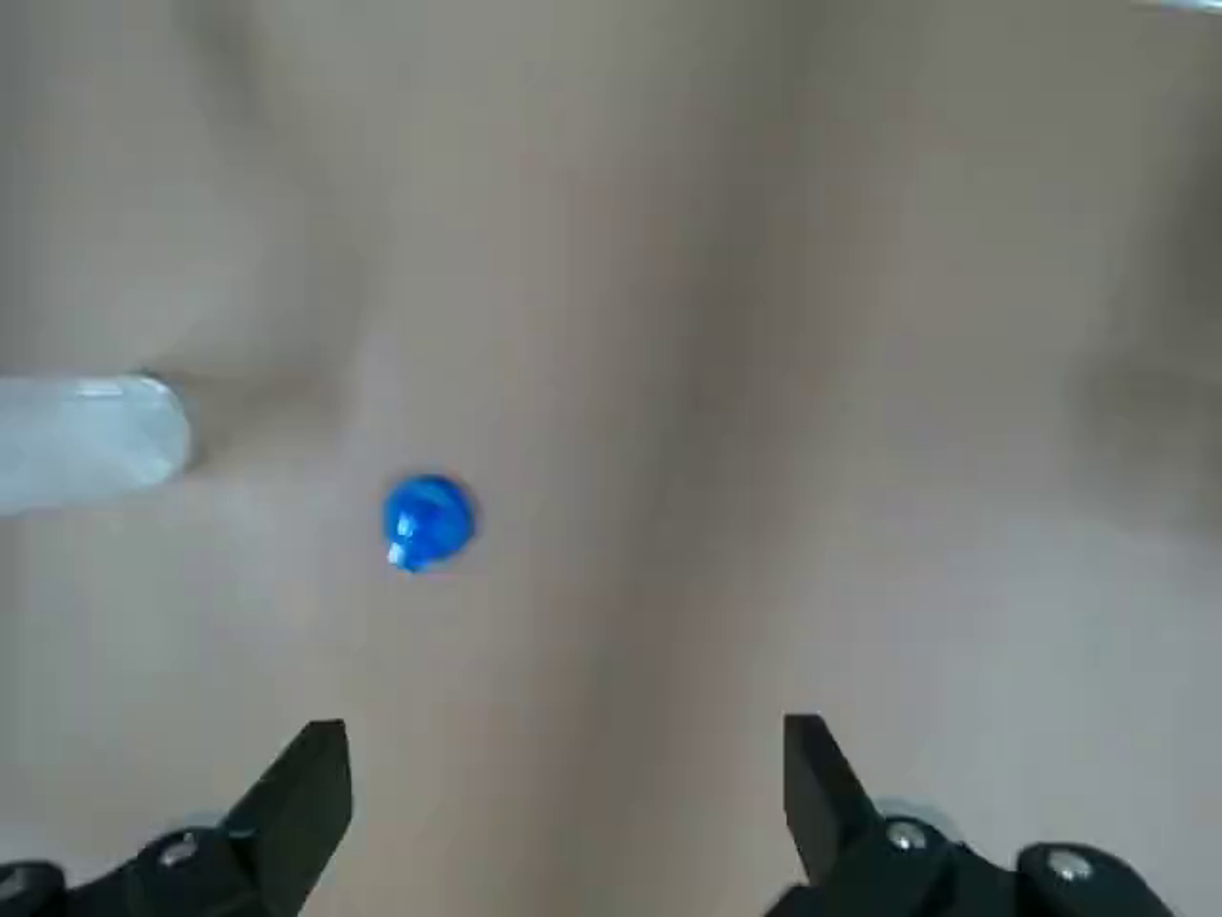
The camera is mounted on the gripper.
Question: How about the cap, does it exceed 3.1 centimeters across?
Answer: Yes.

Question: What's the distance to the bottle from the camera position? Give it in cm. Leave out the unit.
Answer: 48.4

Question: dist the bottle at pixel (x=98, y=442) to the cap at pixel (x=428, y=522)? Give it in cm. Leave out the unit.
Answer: 22.0

